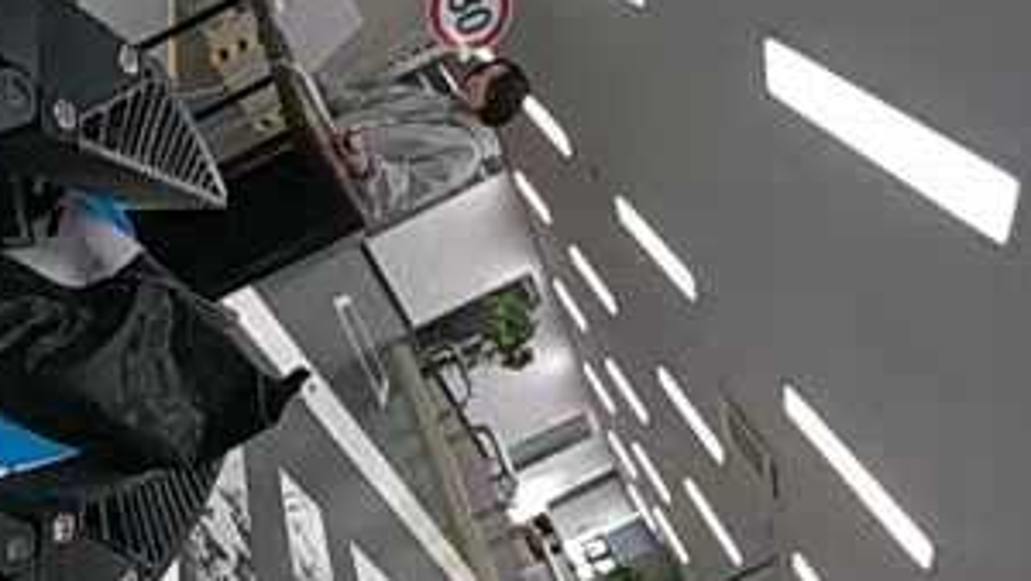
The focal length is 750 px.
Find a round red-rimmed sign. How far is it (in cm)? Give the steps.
Location: (469, 8)
Edges: (427, 10), (510, 10)
Span in pixels = 510 - 427 = 83 px
Real span ≈ 48.7 cm
Distance = focal length × real span / span in pixels = 750 × 48.7 / 83 = 440.1 cm
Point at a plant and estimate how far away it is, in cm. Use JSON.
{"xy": [510, 328], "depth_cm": 911.2}
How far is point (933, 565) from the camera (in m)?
3.923
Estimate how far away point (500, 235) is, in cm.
918.1
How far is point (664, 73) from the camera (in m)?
4.462
